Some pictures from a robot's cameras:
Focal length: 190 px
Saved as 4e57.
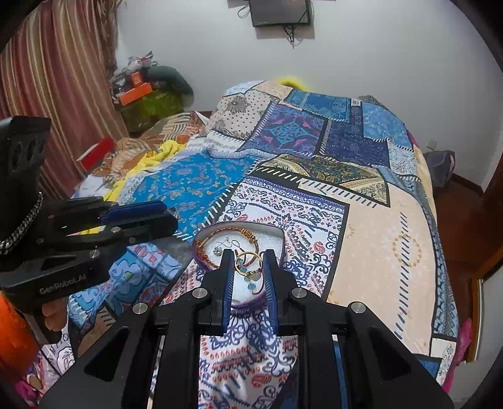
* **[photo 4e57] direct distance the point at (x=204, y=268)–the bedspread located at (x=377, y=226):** 23.8 cm.
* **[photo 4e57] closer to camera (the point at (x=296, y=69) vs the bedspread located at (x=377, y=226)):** The bedspread located at (x=377, y=226).
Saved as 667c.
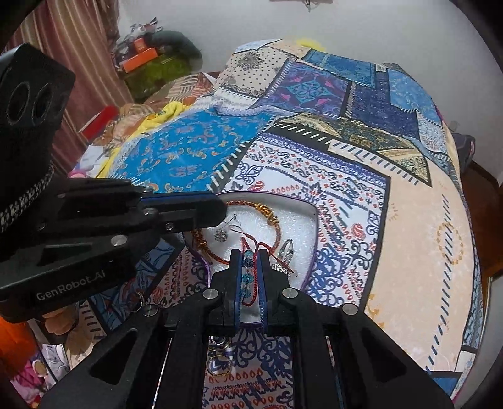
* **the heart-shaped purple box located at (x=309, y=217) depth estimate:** 13.4 cm.
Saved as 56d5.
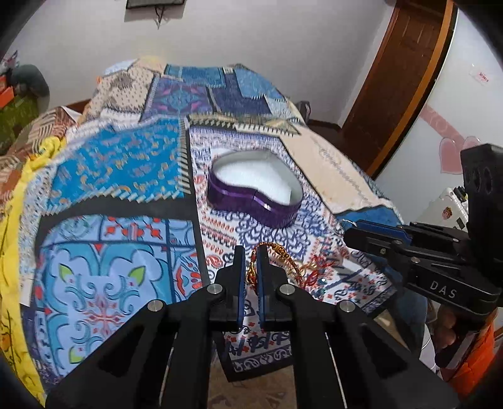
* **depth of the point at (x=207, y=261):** 16.6 cm.
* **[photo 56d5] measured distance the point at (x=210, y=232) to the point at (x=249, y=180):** 6.9 cm.
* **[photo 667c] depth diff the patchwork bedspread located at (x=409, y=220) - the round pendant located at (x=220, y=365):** 4.6 cm.
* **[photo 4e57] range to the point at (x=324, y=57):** 93.1 cm.
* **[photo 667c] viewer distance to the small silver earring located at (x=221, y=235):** 14.4 cm.
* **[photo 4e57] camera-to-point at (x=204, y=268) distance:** 18.5 cm.
